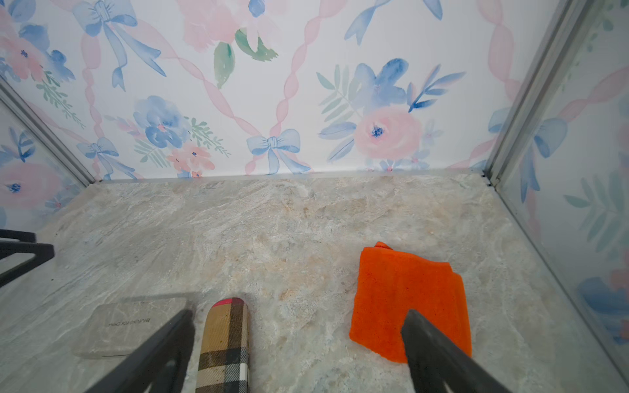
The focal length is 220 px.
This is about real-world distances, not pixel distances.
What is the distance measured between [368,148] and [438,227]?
0.228 meters

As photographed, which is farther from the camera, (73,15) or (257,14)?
(73,15)

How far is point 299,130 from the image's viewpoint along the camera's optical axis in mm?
539

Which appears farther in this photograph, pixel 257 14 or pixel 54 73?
pixel 54 73

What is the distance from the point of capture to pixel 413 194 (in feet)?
1.539

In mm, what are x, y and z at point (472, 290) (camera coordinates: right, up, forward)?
(252, -128, 322)

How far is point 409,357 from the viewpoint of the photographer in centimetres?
8.6

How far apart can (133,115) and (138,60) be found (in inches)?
5.77

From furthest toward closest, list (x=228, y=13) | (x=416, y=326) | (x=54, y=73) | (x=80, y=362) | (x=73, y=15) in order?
(x=54, y=73)
(x=73, y=15)
(x=228, y=13)
(x=80, y=362)
(x=416, y=326)

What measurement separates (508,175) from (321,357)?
20.17 inches

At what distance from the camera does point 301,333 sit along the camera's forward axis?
0.317m

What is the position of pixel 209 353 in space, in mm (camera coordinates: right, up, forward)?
(-117, -188, 282)

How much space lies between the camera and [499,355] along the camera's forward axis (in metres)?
0.266

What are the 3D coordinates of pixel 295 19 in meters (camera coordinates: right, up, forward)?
(-0.009, 0.305, 0.406)

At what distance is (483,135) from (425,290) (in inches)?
14.61

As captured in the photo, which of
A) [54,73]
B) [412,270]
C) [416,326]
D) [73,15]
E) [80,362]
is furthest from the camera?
[54,73]

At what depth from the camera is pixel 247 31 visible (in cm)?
42.9

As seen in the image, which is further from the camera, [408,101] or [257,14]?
[408,101]

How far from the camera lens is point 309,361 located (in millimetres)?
293

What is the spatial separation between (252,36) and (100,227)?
571mm

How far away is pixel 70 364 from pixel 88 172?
634 millimetres

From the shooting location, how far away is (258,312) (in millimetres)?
348

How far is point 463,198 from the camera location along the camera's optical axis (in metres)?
0.440
